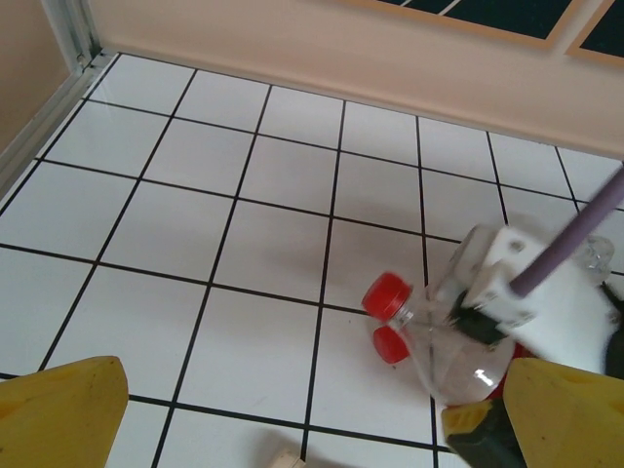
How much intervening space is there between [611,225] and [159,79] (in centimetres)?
58.2

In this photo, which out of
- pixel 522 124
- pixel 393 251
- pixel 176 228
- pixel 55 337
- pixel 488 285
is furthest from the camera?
pixel 522 124

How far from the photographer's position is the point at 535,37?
0.458 metres

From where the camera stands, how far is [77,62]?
508mm

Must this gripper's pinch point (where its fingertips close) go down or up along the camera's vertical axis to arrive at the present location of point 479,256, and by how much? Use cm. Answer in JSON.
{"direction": "up", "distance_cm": 2.5}

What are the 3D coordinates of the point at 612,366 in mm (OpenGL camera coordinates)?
(132, -57, -167)

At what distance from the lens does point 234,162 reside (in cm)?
42.2

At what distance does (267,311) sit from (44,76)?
41.3 cm

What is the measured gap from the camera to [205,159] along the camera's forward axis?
0.419 m

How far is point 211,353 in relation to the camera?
1.000 ft

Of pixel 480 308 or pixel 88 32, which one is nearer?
pixel 480 308

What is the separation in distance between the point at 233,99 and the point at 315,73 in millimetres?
125

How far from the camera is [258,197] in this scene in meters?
0.400

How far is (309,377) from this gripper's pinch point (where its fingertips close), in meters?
0.226

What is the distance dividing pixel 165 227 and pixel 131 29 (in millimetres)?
325

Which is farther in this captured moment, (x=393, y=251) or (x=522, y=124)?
(x=522, y=124)

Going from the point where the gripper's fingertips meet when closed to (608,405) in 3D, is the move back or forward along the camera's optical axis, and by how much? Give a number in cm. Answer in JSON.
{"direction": "back", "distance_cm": 2.6}

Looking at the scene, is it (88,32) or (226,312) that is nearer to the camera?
(226,312)

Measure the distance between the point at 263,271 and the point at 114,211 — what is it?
6.08 inches

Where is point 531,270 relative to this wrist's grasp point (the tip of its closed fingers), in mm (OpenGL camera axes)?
(86, 21, -57)

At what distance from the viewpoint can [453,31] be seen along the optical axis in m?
0.464

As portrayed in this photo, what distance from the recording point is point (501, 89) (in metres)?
0.514

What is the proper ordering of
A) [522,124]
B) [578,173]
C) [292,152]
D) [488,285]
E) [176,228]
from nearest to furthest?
[488,285] → [176,228] → [292,152] → [578,173] → [522,124]

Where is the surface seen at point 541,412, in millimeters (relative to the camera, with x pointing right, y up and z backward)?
(49, -37, -81)

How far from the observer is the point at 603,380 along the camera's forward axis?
77 mm

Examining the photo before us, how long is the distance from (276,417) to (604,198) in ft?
0.817

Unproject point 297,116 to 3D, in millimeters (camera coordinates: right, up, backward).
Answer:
(-15, 149, -481)
